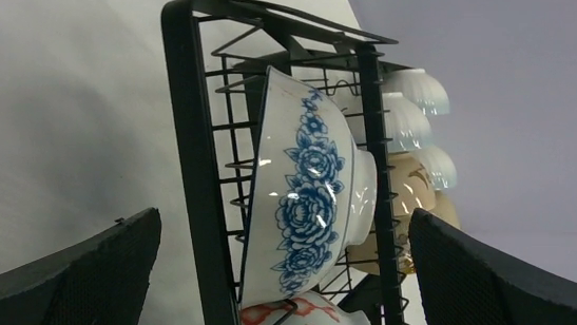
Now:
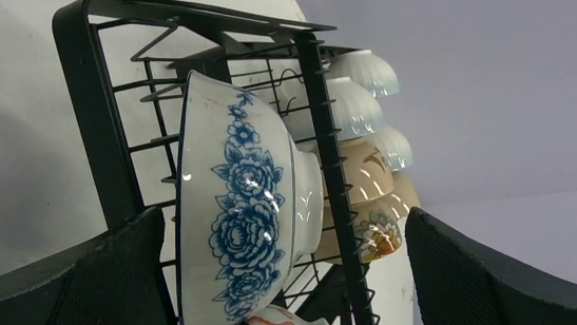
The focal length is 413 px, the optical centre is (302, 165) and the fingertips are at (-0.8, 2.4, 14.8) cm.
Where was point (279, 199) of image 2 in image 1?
[339, 186]
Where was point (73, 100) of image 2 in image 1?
[170, 81]
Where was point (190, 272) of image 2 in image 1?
[256, 240]
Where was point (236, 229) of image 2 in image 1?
[300, 206]
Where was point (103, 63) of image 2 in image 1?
[200, 51]
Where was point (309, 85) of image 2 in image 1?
[365, 94]
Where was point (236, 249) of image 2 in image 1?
[298, 224]
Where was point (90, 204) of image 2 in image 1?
[152, 181]
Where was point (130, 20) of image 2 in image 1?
[226, 16]
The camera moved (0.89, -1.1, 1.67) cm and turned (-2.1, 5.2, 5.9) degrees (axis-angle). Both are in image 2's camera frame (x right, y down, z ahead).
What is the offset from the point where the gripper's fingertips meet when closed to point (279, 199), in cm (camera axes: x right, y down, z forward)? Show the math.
Match in image 1: (339, 186)
Lens distortion: small
Corrected for the turn = (339, 186) rotated by (2.1, -5.2, -5.9) degrees = (303, 169)
Disparity in y = 169 - 199 = -30 px
Pixels from centre = 169 - 165 = 4 px
Depth = (focal length × move down - pixels from centre × move ahead) / disparity = (413 × (-1.1) - 4 × 1.67) / (-30) = (-454.3 - 6.68) / (-30) = -460.98 / (-30) = 15.4 cm
Right of the camera = (x - centre x) × depth / focal length = (279 - 302) × 15.4 / 413 = -0.9 cm
Down from the camera = (y - centre y) × depth / focal length = (199 - 165) × 15.4 / 413 = 1.3 cm
From the fingertips = (right, down, depth) - fingertips = (-0.9, 1.3, 15.4) - (-0.8, 2.4, 14.8) = (-0.1, -1.1, 0.6) cm
If I closed now, would that point be between the fingertips? maybe
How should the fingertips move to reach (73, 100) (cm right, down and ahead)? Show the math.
Match in image 1: (170, 81)
Lens distortion: small
Corrected for the turn = (170, 81) rotated by (2.1, -5.2, -5.9) degrees = (117, 79)
Disparity in x = 117 - 73 = 44 px
Pixels from centre = 117 - 302 = -185 px
Depth = (focal length × move right - pixels from centre × move ahead) / disparity = (413 × 0.89 - (-185) × 1.67) / 44 = (367.57 - (-308.95)) / 44 = 676.52 / 44 = 15.4 cm
Right of the camera = (x - centre x) × depth / focal length = (73 - 302) × 15.4 / 413 = -8.5 cm
Down from the camera = (y - centre y) × depth / focal length = (100 - 165) × 15.4 / 413 = -2.4 cm
From the fingertips = (right, down, depth) - fingertips = (-8.5, -2.4, 15.4) - (-0.8, 2.4, 14.8) = (-7.7, -4.8, 0.6) cm
If I closed now, would that point be between the fingertips? no
